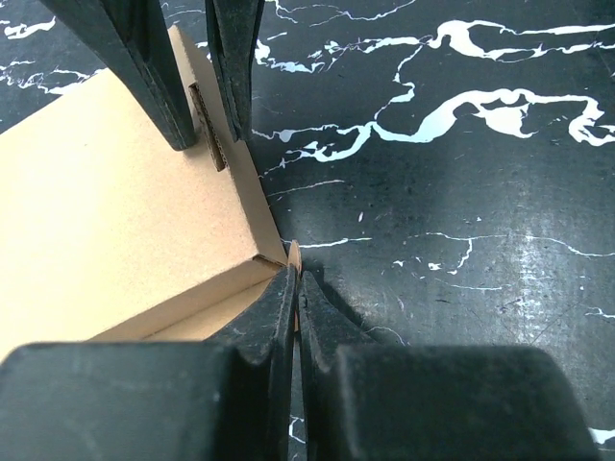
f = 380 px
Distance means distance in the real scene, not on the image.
Question: Length of the straight line joining the point at column 105, row 225 and the point at column 236, row 207?
Answer: 62 millimetres

Question: How far off is the point at column 236, row 207 from whoever took this picture?
Answer: 145 millimetres

Question: What's the distance from my viewpoint to the point at column 74, row 80?
Answer: 247 millimetres

Question: Where along the depth axis is the point at column 607, row 284, counting from the camera?
Answer: 129 millimetres

Question: From the viewpoint of this shot, is the point at column 565, row 119 under 260 millimetres away?
Answer: Yes

